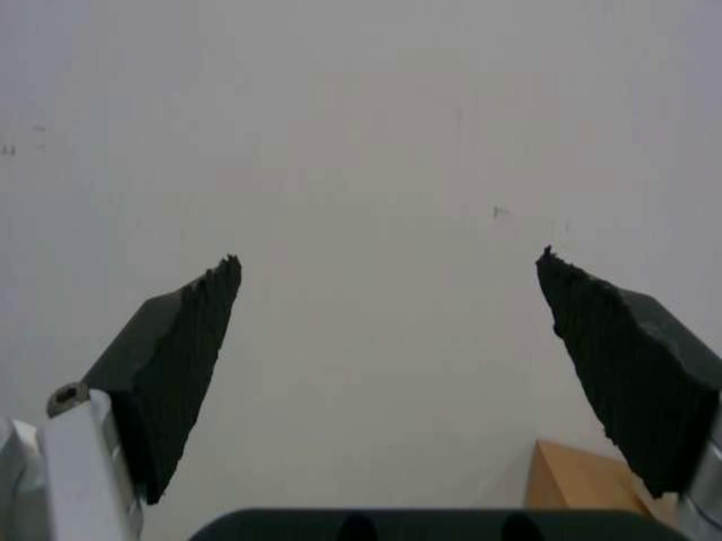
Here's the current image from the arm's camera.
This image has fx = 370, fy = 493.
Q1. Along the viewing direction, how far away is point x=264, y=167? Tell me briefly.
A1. That's 603 mm.

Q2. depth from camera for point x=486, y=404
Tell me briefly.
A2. Roughly 573 mm.

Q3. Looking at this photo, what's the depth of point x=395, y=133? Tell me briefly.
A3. Somewhere near 559 mm.

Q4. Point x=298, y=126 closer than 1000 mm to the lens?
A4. Yes.

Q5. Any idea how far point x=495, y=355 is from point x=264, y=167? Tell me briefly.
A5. It comes to 431 mm.

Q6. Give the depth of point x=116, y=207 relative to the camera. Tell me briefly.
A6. Its depth is about 660 mm.

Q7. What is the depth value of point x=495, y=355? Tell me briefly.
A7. Close to 562 mm.

